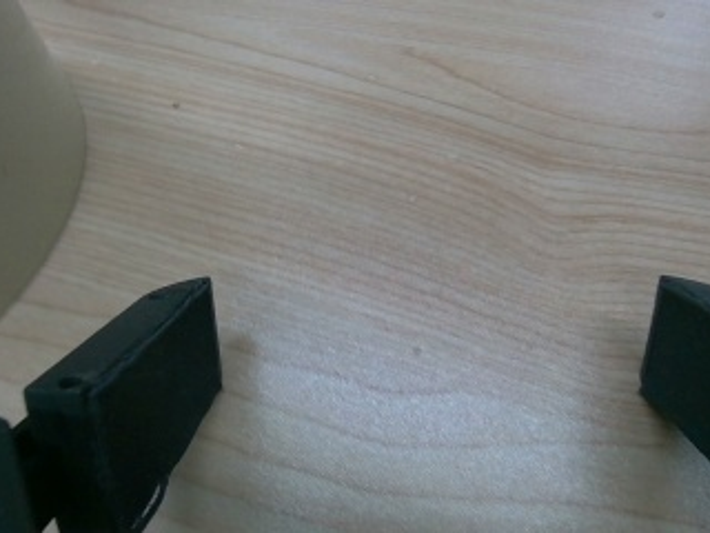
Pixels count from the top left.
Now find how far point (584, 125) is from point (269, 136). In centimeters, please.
8.5 cm

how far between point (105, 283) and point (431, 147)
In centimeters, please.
8.6 cm

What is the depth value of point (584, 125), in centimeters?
12.7 cm

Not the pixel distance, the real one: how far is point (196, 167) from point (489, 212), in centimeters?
7.6 cm

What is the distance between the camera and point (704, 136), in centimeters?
12.3 cm

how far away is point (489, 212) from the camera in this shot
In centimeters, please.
11.6 cm

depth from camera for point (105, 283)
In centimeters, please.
11.5 cm

